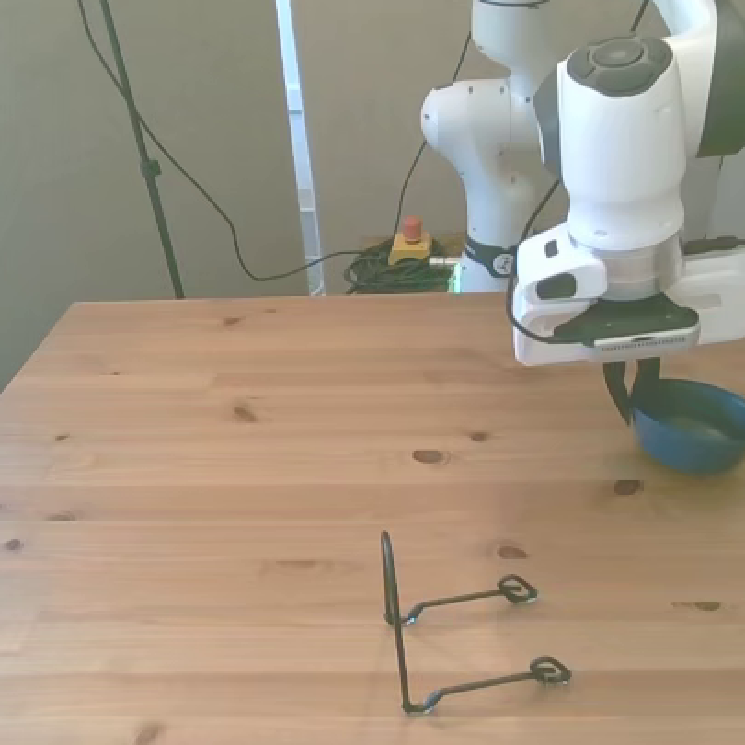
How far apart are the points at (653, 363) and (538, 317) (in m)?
0.119
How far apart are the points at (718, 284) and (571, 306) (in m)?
0.114
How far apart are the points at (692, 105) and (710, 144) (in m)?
0.038
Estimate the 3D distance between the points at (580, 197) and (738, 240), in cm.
14.1
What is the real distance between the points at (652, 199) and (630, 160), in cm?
3.7
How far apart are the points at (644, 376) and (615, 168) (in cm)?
22.7
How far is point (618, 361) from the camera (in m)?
0.634
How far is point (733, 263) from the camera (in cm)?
56.3
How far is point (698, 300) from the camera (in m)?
0.582
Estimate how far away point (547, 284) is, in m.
0.562
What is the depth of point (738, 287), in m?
0.567
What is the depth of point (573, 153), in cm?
49.8
